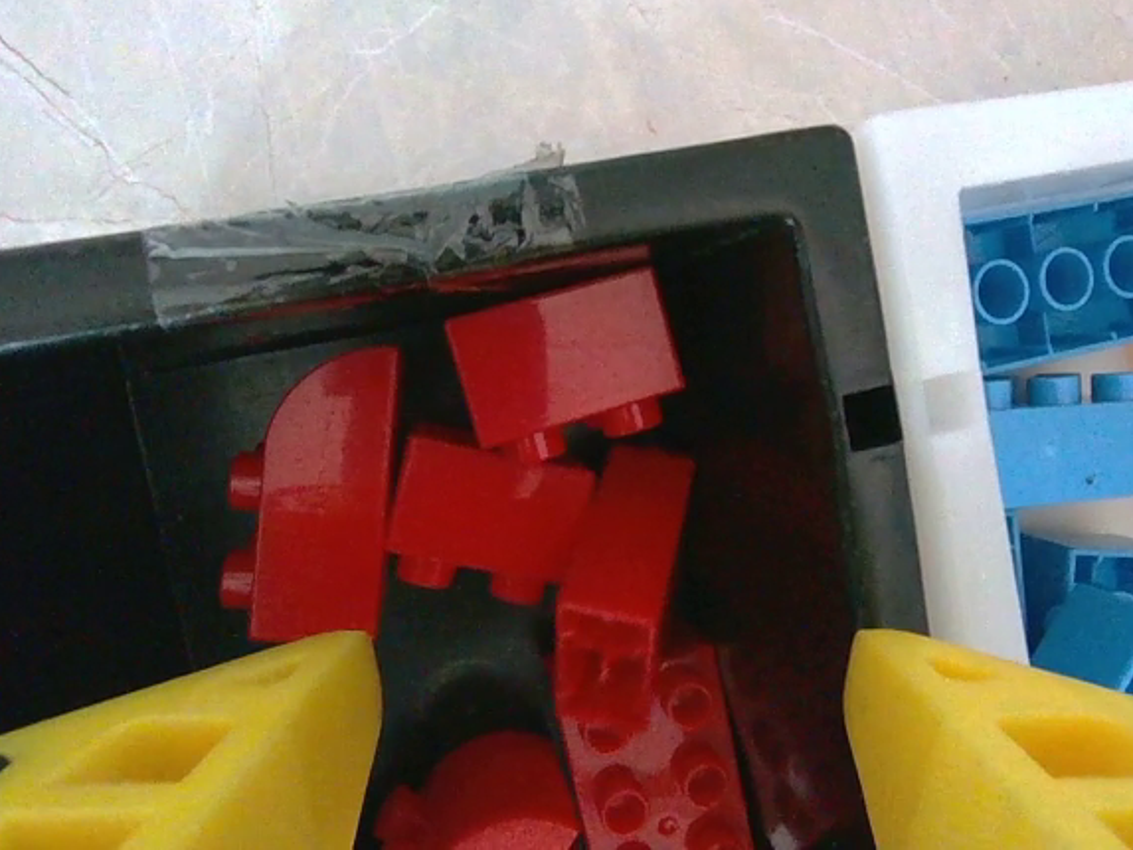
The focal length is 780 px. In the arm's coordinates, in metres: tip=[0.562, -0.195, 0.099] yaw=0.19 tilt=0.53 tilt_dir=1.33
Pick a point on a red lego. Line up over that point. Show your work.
Red lego: pixel (582, 354)
Going straight down, the gripper lands at: (567, 606)
Offset right in the image ≈ 0.000 m
Offset up in the image ≈ 0.040 m
Image right, in the arm's axes = (cos(yaw), sin(yaw)) = (cos(0.19), sin(0.19)) = (0.982, 0.189)
Image up, in the arm's axes = (-sin(yaw), cos(yaw)) = (-0.189, 0.982)
Move = offset right × image right + offset up × image up = 0.000 × (0.982, 0.189) + 0.040 × (-0.189, 0.982) = (-0.008, 0.039) m
Target = tip + move = (0.562, -0.195) + (-0.008, 0.039) = (0.554, -0.156) m
Length of the move = √((-0.008)² + 0.039²) = 0.040 m
Lined up before the move (within 0.02 m)? 0.040 ≥ 0.02, so no
